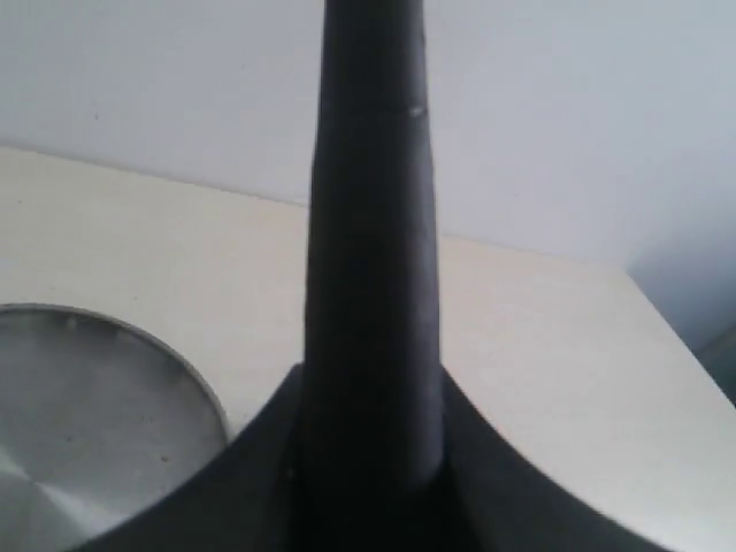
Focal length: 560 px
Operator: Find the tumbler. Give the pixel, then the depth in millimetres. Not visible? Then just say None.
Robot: None
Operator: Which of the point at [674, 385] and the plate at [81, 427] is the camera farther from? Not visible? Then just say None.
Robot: the point at [674, 385]
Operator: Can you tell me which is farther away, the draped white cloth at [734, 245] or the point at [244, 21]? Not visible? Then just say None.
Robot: None
